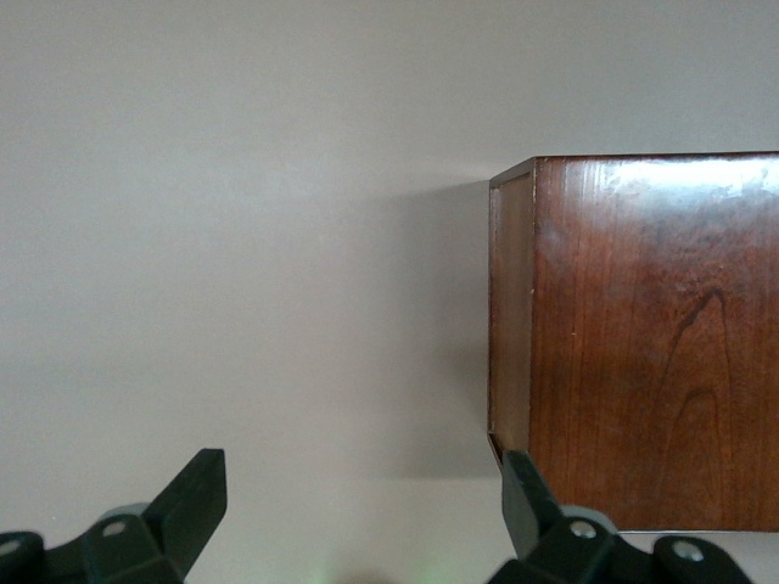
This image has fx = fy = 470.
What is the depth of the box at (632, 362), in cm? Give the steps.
Actual size ≈ 33.8 cm
Opposite edges: (632, 156), (632, 528)
Apparent size = 528 - 156 = 372 px
Depth = focal length × actual size / apparent size = 470 × 33.8 / 372 = 42.7 cm
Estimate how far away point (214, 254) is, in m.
0.624
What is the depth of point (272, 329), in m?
0.637
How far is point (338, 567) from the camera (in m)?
0.687
